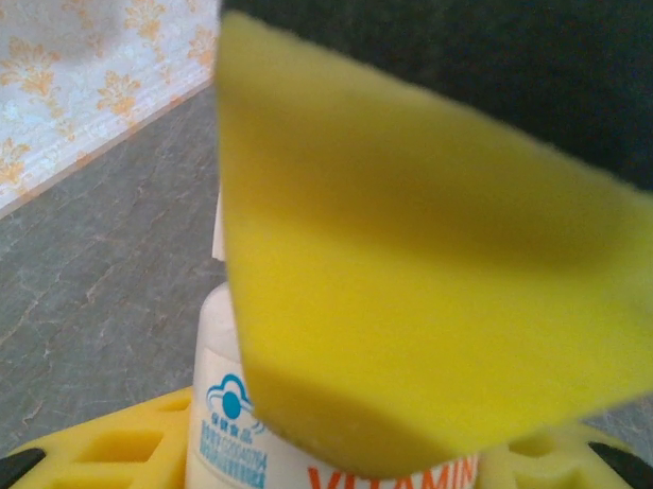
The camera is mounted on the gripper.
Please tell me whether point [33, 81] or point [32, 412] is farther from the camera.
point [33, 81]
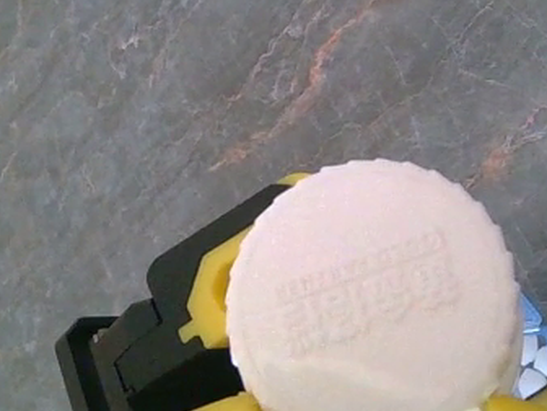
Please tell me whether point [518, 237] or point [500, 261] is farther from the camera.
point [518, 237]
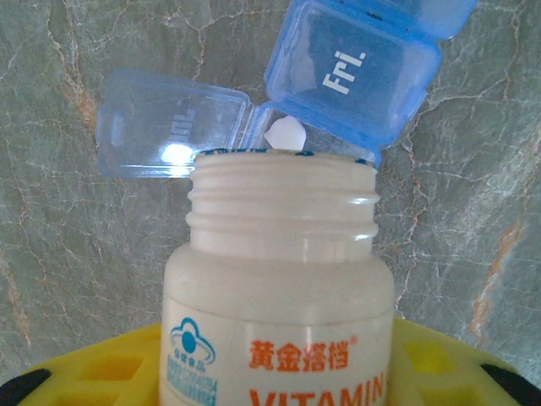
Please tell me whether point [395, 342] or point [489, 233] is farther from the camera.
point [489, 233]
